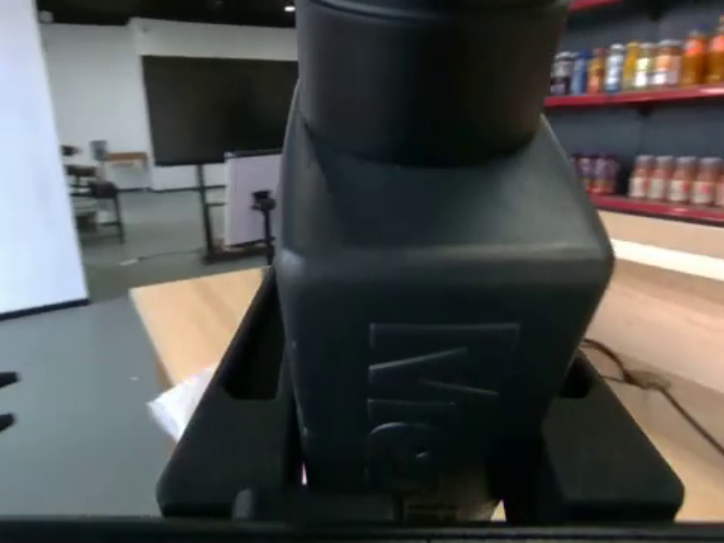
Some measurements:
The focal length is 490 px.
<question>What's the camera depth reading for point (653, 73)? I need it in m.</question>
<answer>1.668 m</answer>
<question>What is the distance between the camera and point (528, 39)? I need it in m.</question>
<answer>0.053 m</answer>
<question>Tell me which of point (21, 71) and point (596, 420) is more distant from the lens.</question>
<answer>point (21, 71)</answer>
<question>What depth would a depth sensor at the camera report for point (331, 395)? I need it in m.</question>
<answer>0.066 m</answer>
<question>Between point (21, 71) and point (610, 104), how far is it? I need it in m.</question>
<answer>3.225 m</answer>
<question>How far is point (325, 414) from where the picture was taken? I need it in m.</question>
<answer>0.068 m</answer>
